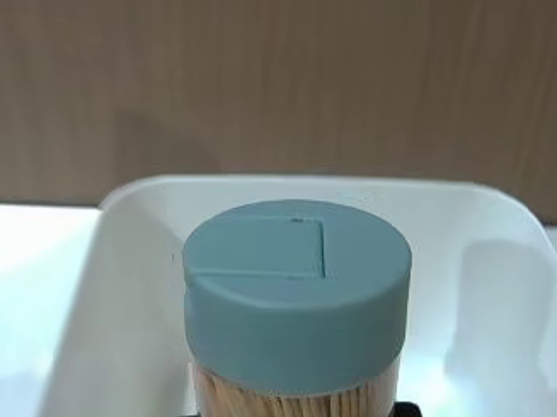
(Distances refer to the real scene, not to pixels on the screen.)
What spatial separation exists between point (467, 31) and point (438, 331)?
17.5 centimetres

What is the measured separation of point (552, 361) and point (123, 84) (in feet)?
0.965

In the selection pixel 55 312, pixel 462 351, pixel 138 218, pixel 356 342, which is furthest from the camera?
pixel 55 312

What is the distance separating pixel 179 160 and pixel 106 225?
172 millimetres

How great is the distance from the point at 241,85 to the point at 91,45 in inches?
3.68

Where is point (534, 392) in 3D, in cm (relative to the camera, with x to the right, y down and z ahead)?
(10.9, 7.9, 28.3)

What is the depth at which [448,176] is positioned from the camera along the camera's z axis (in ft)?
1.500

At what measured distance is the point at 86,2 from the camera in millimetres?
391

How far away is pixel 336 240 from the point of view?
0.135 meters

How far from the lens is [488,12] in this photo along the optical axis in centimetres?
38.6

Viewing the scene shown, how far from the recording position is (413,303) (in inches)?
13.66

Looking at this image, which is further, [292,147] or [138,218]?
[292,147]

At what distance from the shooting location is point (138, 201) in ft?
0.995

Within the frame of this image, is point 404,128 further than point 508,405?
Yes

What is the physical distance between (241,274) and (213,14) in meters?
0.299

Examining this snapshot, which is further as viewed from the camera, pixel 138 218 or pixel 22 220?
pixel 22 220

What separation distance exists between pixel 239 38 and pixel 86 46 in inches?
3.67

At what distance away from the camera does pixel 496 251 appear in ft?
1.021

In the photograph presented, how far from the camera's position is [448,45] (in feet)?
1.310

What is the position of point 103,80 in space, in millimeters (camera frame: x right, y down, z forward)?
(-109, -80, 421)

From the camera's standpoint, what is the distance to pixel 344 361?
12.0cm

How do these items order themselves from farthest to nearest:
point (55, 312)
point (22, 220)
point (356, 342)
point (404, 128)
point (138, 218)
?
1. point (22, 220)
2. point (404, 128)
3. point (55, 312)
4. point (138, 218)
5. point (356, 342)

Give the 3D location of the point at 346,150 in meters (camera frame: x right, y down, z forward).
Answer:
(0.045, -0.038, 0.447)
